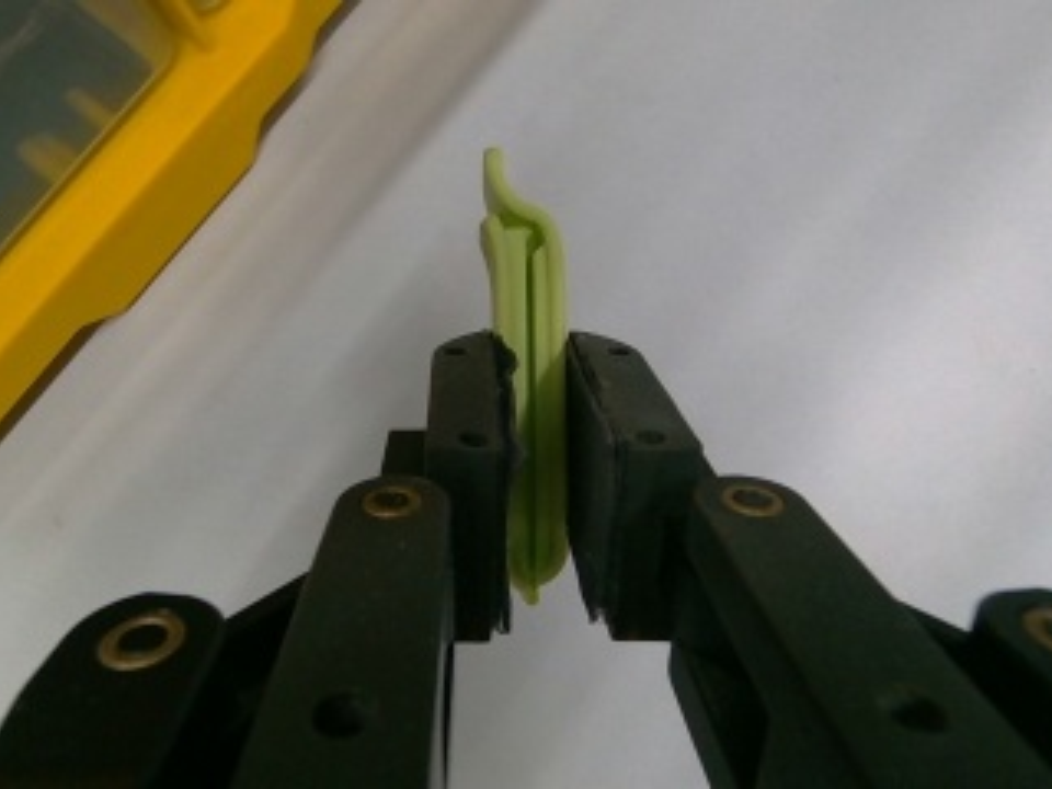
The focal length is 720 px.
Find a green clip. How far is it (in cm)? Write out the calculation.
Position in the image: (534, 409)
Opposite edges: (518, 196), (549, 580)
Apparent span = √((549 - 518)² + (580 - 196)²) = 385 px
Actual span ≈ 5.3 cm
Distance = focal length · actual span / apparent span = 720 · 5.3 / 385 = 9.9 cm
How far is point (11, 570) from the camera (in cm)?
16.0
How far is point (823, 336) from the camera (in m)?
0.15
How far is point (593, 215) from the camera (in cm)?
16.5
